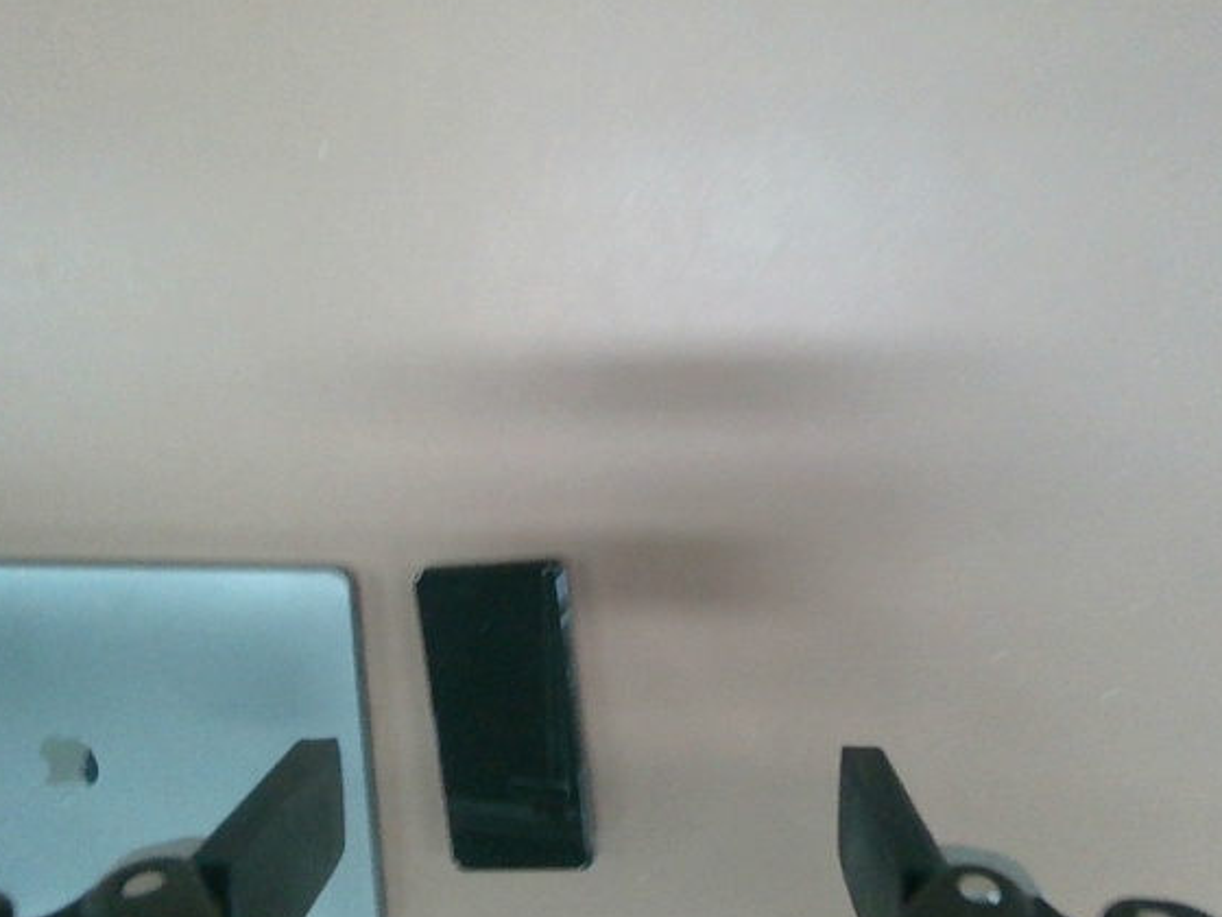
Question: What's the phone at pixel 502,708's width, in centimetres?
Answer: 7.2 cm.

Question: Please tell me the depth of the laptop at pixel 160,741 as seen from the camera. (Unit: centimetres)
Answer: 42.4 cm.

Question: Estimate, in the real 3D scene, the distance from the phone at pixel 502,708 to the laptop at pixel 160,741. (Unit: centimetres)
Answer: 17.9 cm.

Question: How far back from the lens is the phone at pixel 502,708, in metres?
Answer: 0.408 m.

